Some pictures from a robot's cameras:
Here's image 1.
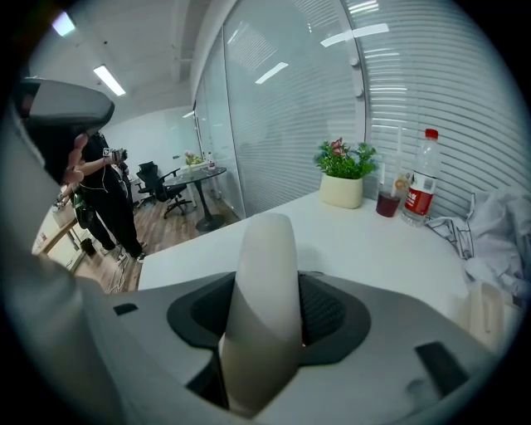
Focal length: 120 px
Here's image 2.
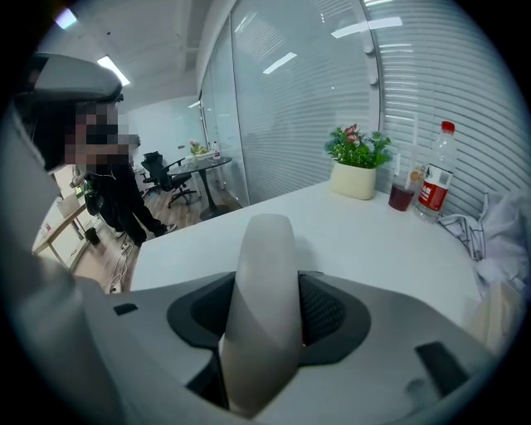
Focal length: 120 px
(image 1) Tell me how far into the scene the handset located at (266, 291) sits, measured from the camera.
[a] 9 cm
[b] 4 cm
[a] 9 cm
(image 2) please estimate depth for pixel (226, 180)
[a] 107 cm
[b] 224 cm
[b] 224 cm
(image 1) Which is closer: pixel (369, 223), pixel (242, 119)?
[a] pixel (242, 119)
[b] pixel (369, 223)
[b] pixel (369, 223)
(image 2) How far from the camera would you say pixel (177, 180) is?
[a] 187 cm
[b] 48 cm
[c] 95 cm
[a] 187 cm
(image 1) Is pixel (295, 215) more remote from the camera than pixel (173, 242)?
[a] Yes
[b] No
[b] No
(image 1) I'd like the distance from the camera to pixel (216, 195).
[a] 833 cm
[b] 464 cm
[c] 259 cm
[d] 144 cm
[c] 259 cm
